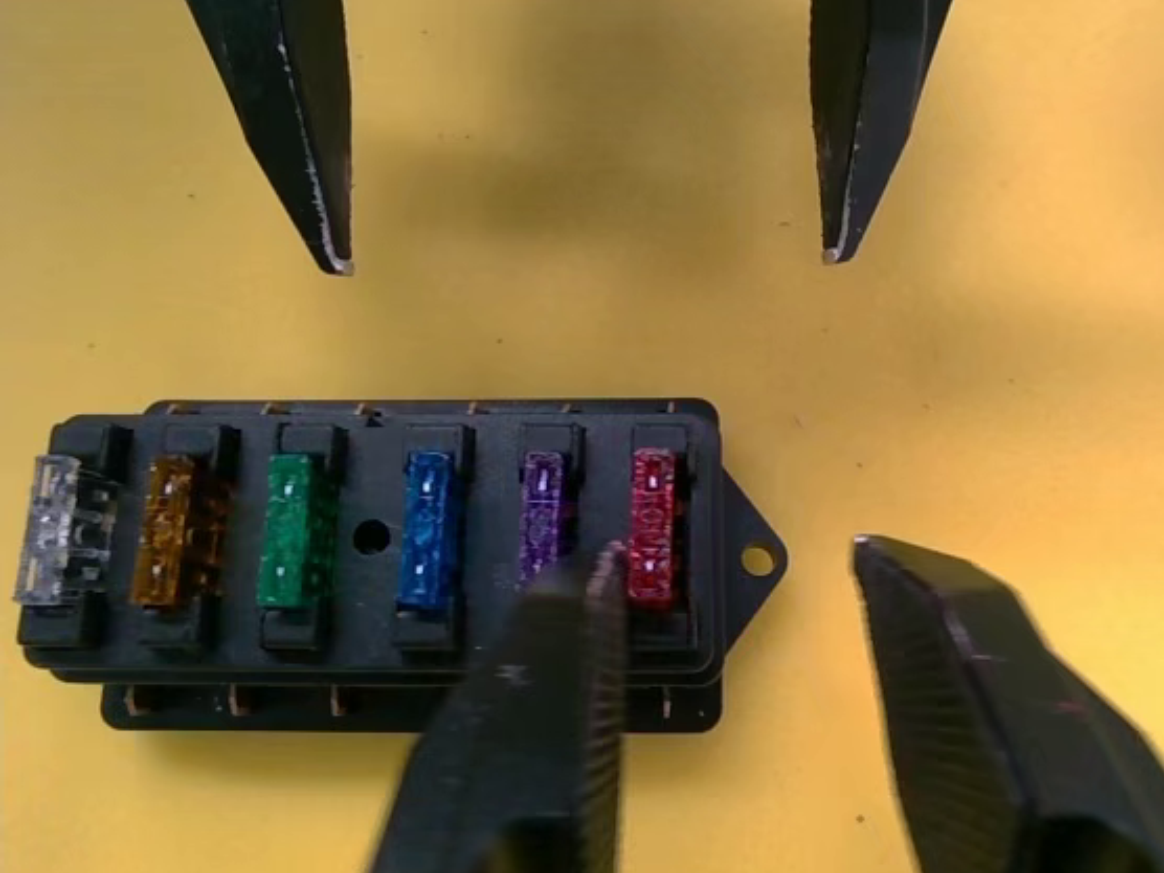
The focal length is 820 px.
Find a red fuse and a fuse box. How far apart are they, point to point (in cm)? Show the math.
Red fuse: pixel (654, 570), depth ≈ 10.8 cm
Fuse box: pixel (239, 564), depth ≈ 11.2 cm
Gap in the image plane ≈ 5.8 cm
Depth gap = 11.2 − 10.8 = 0.4 cm
Total distance = √(gap in the image plane² + depth gap²) = √(5.8² + 0.4²) = 5.8 cm
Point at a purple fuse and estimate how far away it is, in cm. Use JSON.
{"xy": [547, 511], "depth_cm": 11.0}
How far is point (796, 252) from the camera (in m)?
0.149
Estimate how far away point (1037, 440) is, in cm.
14.1
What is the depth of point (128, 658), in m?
0.109
